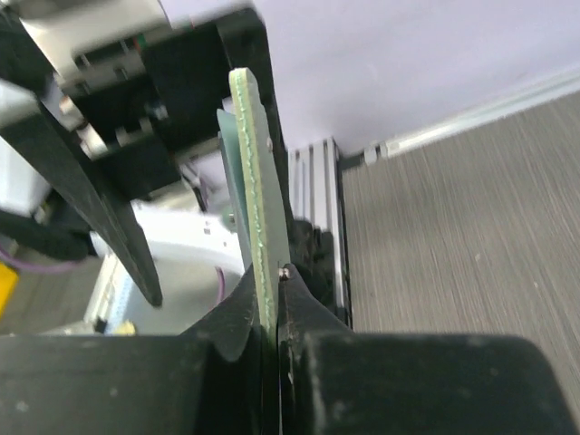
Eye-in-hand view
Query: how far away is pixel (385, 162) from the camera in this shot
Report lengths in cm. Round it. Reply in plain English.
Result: The camera is 65 cm from pixel (385, 162).
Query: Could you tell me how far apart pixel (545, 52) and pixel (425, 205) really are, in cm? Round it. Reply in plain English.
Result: 31 cm
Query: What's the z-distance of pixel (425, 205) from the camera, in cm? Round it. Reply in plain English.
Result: The depth is 57 cm.
